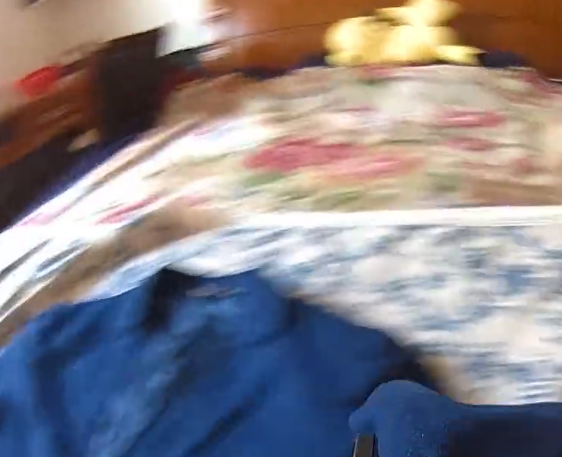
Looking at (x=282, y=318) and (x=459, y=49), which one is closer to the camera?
(x=282, y=318)

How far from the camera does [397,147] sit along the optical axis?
2.822 ft

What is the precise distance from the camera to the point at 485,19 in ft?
4.66

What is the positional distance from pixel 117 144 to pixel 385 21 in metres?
0.93

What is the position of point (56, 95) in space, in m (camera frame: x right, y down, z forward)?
(-0.893, -0.550, 1.633)

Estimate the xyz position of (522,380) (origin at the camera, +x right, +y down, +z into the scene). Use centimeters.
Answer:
(17.3, 10.6, 29.0)

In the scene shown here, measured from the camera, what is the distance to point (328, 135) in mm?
1026

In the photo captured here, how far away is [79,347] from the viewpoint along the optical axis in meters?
0.45

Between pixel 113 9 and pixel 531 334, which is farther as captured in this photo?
pixel 113 9

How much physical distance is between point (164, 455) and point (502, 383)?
254 millimetres

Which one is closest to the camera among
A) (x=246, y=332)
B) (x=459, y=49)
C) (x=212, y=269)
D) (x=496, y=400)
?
(x=496, y=400)

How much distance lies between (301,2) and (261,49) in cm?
23.7

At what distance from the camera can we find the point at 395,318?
396 millimetres

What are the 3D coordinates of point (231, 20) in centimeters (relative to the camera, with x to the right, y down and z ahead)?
(-23.7, -84.8, 176.2)

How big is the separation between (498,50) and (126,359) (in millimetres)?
1537

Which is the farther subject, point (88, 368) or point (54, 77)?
point (54, 77)

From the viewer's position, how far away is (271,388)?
330mm

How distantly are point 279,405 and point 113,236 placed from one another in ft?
1.36

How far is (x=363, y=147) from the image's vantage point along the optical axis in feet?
2.94

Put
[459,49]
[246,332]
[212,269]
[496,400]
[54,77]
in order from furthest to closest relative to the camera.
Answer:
1. [54,77]
2. [459,49]
3. [212,269]
4. [246,332]
5. [496,400]

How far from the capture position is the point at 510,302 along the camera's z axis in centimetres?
37.2

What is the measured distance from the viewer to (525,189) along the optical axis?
0.59m

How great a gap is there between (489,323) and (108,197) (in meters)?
0.78
